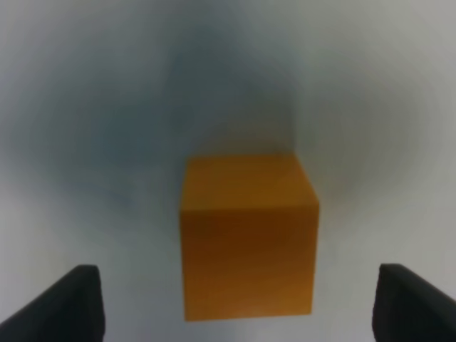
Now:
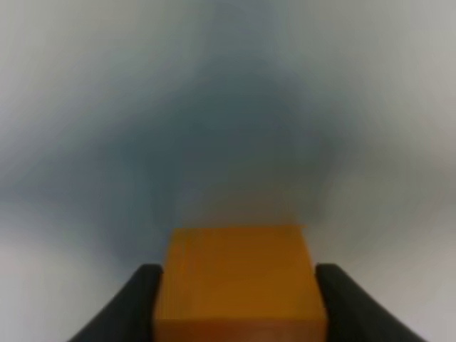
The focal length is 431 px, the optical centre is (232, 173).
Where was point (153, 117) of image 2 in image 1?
[136, 65]
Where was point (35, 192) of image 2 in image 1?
[36, 139]
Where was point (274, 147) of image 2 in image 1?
[242, 88]
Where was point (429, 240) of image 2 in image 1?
[378, 166]
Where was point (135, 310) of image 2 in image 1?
on the gripper
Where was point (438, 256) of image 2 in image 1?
[387, 181]
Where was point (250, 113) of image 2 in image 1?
[219, 59]
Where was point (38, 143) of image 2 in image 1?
[37, 94]
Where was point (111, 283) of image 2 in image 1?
[107, 221]
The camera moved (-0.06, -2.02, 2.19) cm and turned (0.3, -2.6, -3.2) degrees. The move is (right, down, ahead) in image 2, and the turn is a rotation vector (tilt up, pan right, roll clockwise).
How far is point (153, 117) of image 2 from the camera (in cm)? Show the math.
In image 1: (136, 65)
Lens distortion: small
With the camera's turn undone = (136, 65) rotated by (-0.3, 2.6, 3.2) degrees = (162, 64)
Disparity in y = 64 - 117 = -53 px
Pixels from centre = 64 - 173 = -109 px
Depth = (focal length * move down - pixels from centre * move ahead) / disparity = (431 * (-2.02) - (-109) * 2.19) / (-53) = (-870.62 - (-238.71)) / (-53) = -631.91 / (-53) = 11.9 cm
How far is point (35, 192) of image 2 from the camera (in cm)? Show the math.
In image 1: (36, 139)
Lens distortion: small
With the camera's turn undone = (36, 139) rotated by (-0.3, 2.6, 3.2) degrees = (61, 132)
Disparity in y = 132 - 192 = -60 px
Pixels from centre = 132 - 173 = -41 px
Depth = (focal length * move down - pixels from centre * move ahead) / disparity = (431 * (-2.02) - (-41) * 2.19) / (-60) = (-870.62 - (-89.79)) / (-60) = -780.83 / (-60) = 13.0 cm
